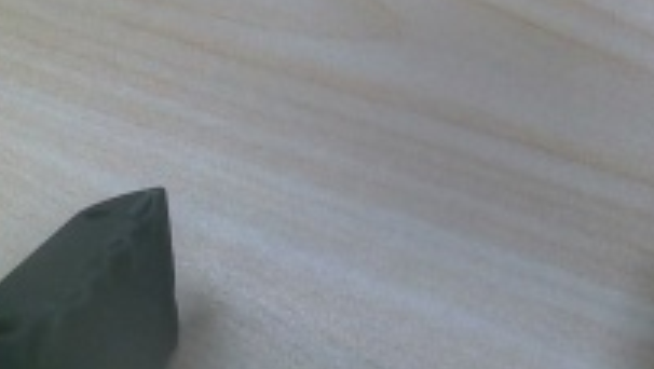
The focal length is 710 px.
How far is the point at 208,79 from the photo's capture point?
128 millimetres

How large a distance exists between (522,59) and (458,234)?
0.038m

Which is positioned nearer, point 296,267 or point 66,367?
point 66,367

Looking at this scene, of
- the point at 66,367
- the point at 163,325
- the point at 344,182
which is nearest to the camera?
the point at 66,367

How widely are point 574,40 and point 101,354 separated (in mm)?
99

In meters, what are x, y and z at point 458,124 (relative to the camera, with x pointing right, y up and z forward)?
(0.023, 0.010, 0.120)

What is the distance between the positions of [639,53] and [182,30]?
0.085 metres

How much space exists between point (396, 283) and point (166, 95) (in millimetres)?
54

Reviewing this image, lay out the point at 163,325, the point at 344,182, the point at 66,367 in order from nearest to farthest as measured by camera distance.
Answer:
1. the point at 66,367
2. the point at 163,325
3. the point at 344,182

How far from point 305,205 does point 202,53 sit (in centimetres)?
3.8

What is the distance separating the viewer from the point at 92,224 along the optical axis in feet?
0.262

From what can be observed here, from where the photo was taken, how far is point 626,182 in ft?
0.369

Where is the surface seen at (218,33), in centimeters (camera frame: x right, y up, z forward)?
(-2.0, 2.8, 13.3)

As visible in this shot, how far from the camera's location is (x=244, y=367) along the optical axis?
0.336 feet

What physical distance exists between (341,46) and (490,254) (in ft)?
0.157

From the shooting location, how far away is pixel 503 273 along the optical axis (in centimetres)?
10.7

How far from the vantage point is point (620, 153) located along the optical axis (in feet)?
0.378

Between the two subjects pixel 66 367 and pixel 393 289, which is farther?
pixel 393 289

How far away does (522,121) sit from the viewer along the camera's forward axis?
0.120 m

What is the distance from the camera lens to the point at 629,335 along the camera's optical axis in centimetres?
10.0

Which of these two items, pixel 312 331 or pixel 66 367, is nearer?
pixel 66 367

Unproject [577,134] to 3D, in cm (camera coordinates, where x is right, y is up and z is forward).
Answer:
(4.3, 0.9, 11.8)

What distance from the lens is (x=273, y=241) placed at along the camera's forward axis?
0.112 meters
